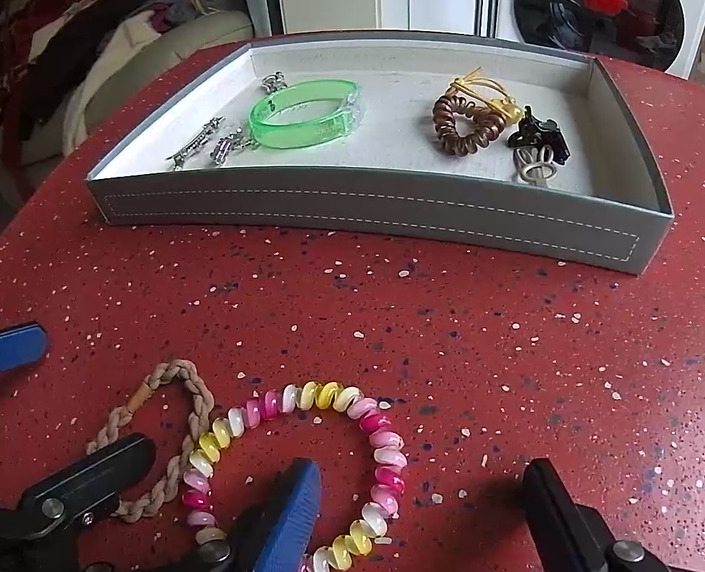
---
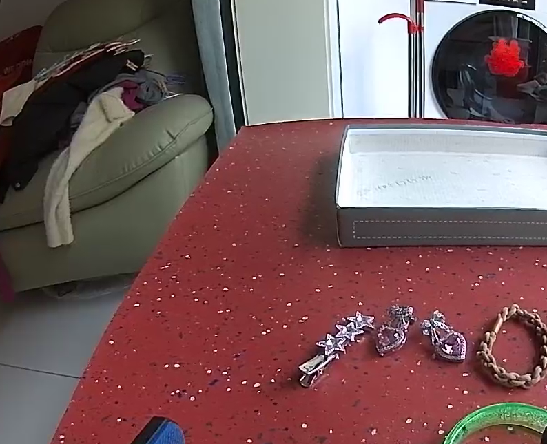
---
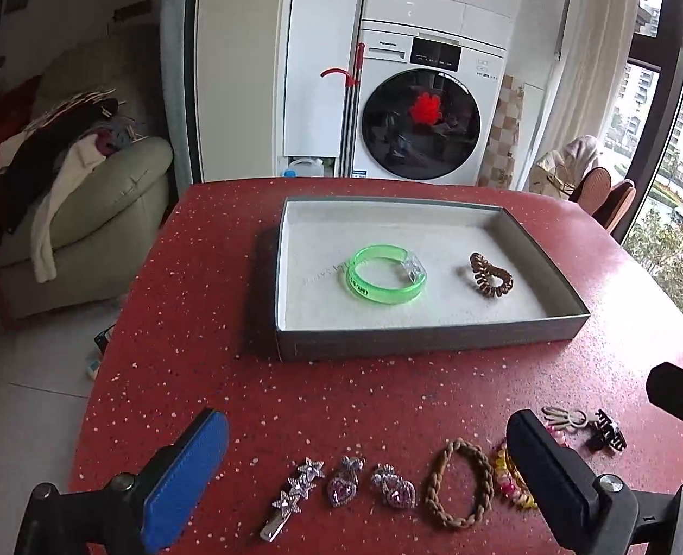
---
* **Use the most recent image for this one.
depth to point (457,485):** 17 cm
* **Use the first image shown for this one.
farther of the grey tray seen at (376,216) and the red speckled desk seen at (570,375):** the grey tray
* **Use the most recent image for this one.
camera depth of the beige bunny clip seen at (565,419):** 20 cm
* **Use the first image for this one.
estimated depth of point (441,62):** 30 cm
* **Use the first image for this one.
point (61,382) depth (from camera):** 16 cm
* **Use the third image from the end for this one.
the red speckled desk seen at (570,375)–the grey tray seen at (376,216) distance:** 10 cm
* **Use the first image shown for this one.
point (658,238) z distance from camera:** 14 cm
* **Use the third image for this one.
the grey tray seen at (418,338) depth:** 24 cm
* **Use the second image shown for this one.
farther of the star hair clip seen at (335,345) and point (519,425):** the star hair clip seen at (335,345)
